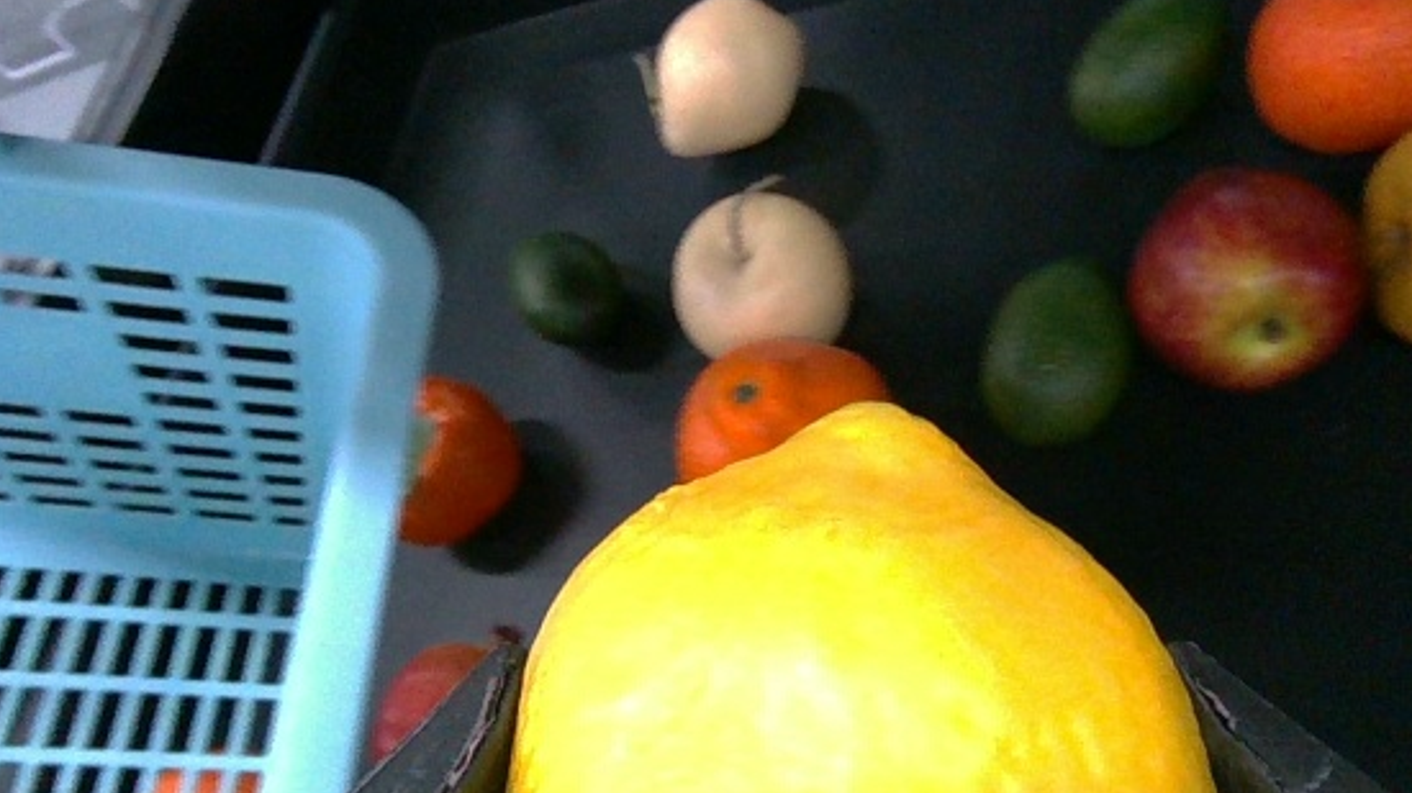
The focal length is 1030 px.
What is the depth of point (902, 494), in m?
0.082
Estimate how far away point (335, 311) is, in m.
0.308
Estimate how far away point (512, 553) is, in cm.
52.6
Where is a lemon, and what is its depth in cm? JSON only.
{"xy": [874, 755], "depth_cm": 6.7}
